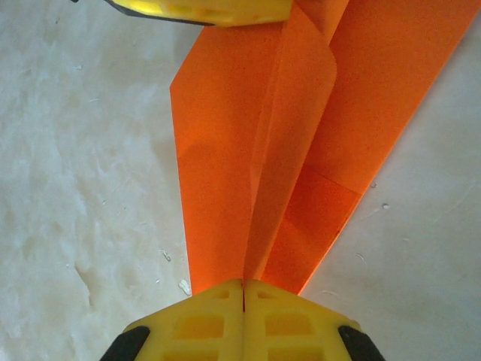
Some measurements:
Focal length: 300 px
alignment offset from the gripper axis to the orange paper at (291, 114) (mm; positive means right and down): [+16, -51]
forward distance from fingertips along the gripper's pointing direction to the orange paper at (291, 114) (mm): 27
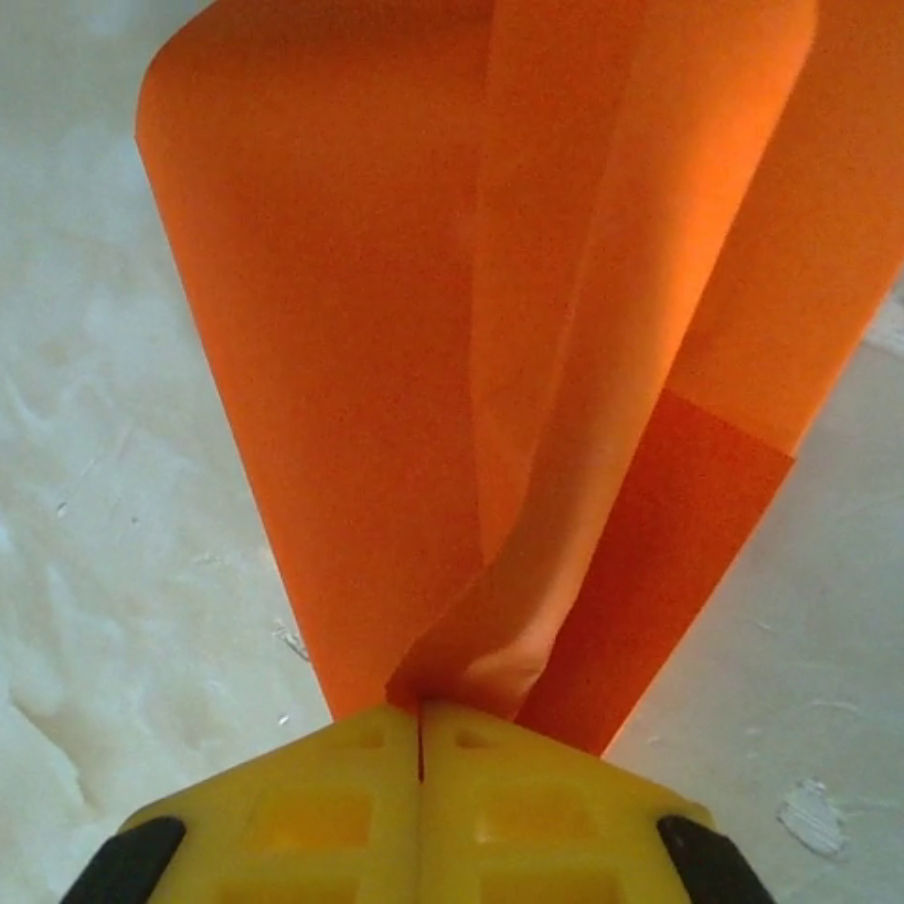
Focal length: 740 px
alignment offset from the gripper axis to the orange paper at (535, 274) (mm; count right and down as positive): [+15, -53]
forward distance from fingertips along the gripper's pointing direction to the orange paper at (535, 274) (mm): 26
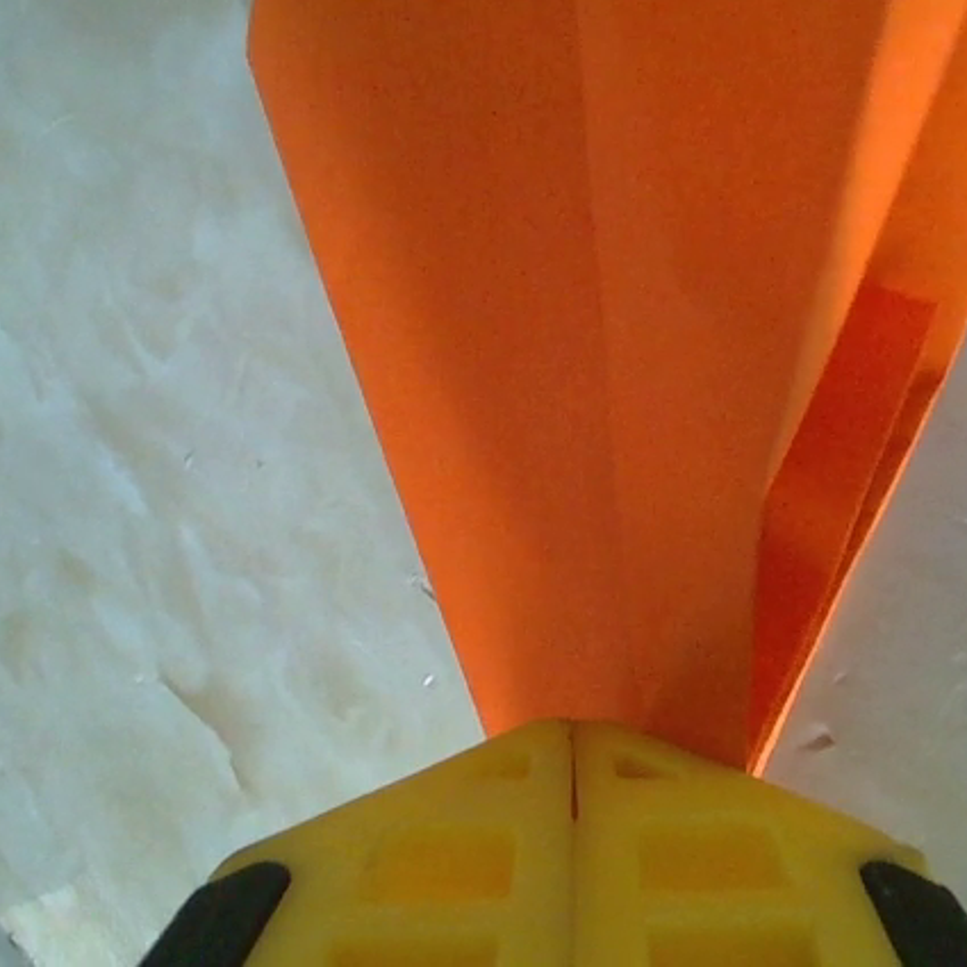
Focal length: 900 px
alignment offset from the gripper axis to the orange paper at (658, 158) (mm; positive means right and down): [+8, -59]
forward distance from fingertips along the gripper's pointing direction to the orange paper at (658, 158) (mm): 16
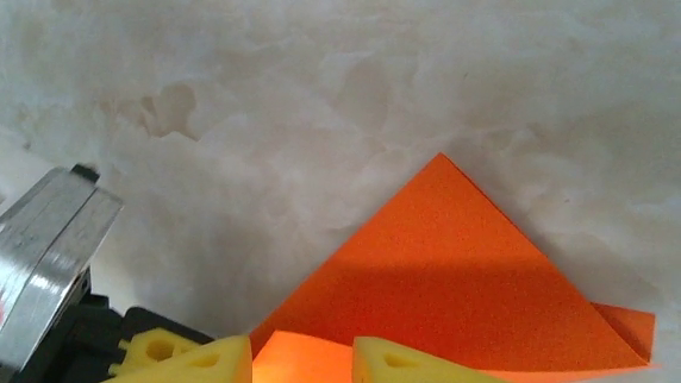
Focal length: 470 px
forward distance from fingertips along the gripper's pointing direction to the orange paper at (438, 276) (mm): 56
